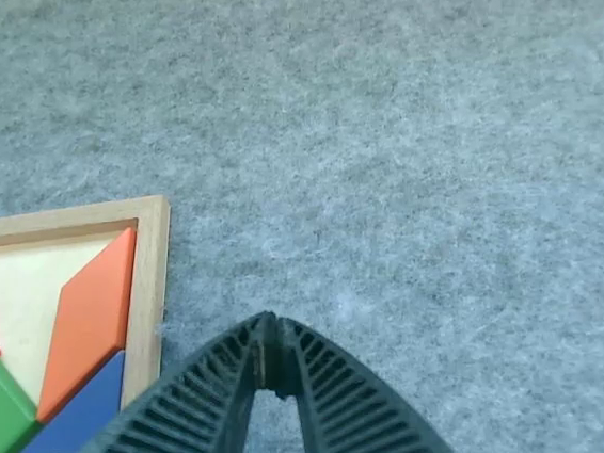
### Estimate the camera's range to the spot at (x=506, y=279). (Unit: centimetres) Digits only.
16.9

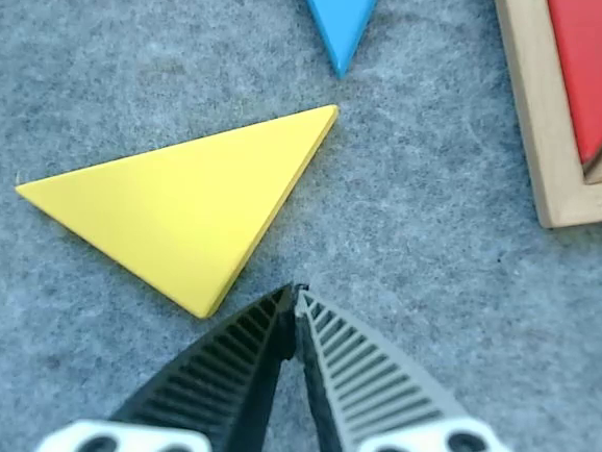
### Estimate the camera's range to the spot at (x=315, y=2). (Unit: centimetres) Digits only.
12.4

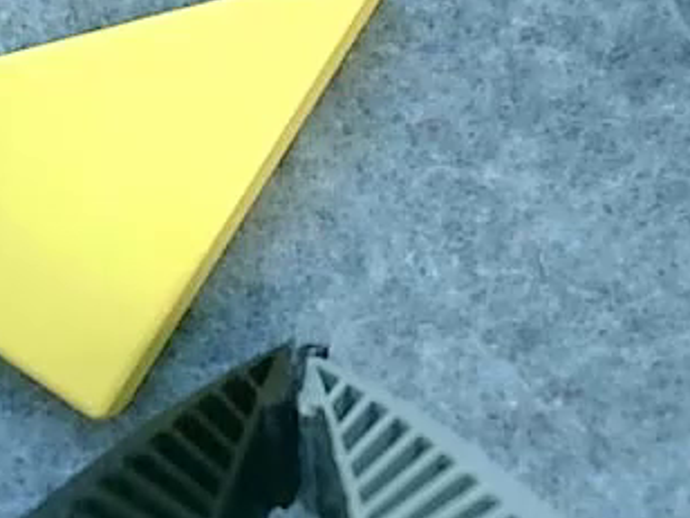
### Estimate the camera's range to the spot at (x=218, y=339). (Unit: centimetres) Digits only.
13.0

